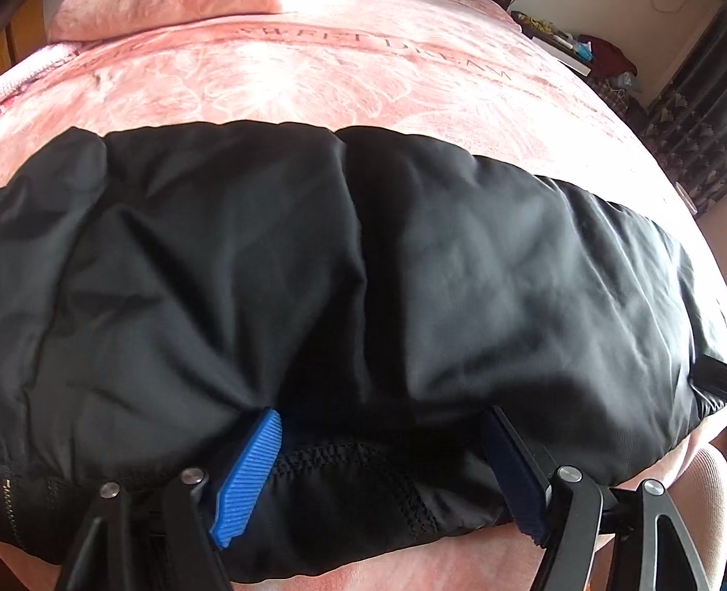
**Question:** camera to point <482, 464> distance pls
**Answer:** roughly 93 mm

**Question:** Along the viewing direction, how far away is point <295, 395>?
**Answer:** roughly 99 mm

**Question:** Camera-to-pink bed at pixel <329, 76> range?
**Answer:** roughly 237 mm

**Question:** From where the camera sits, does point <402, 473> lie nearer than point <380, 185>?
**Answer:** yep

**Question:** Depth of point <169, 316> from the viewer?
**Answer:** roughly 89 mm

